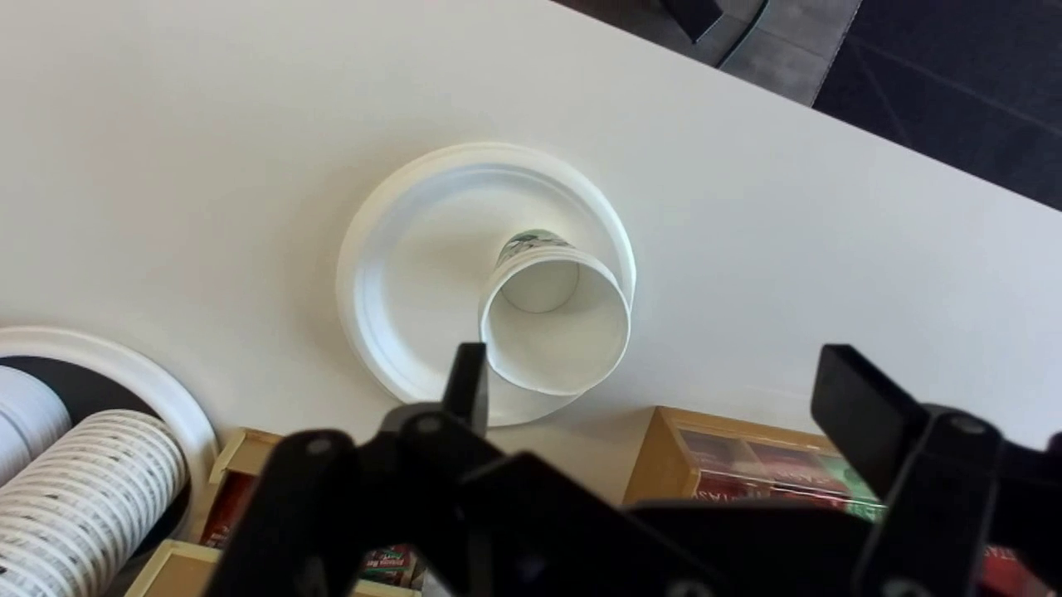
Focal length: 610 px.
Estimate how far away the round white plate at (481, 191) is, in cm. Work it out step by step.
Physical size ~ 22.2 cm
Edge pixels: (342, 321), (601, 193)
Size in the image = sqrt((601 - 342)**2 + (321 - 193)**2) = 289 px
Depth = focal length * physical size / size in the image = 610 * 22.2 / 289 = 46.9 cm
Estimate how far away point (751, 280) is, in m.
0.497
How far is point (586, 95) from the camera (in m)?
0.436
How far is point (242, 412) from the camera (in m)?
0.496
